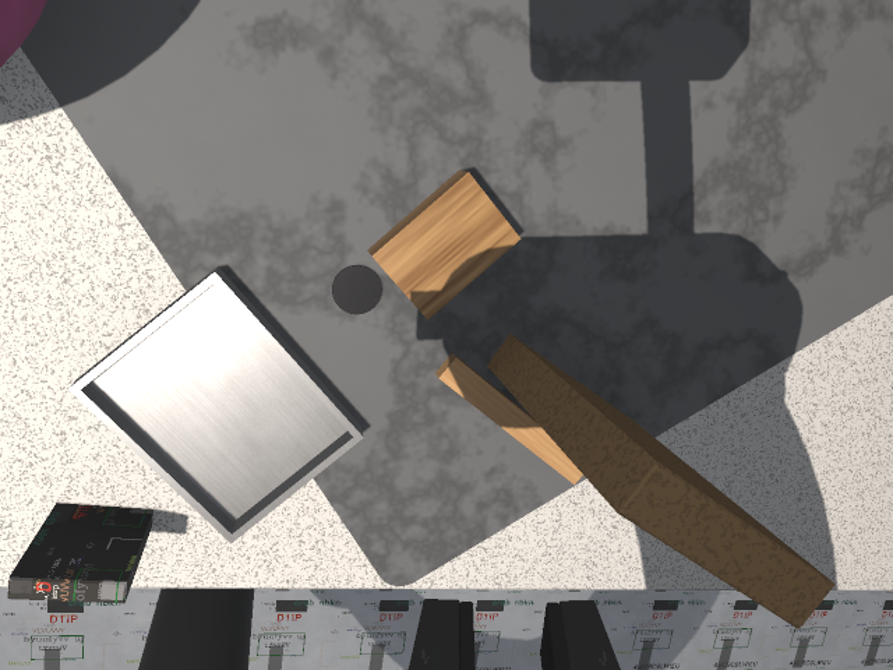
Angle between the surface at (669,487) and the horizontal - 0°
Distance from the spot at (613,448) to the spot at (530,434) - 5.3 inches
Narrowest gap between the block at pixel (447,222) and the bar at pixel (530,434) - 1.1 inches
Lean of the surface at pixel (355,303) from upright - 90°
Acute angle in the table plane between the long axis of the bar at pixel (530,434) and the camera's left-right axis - 41°
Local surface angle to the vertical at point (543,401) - 0°
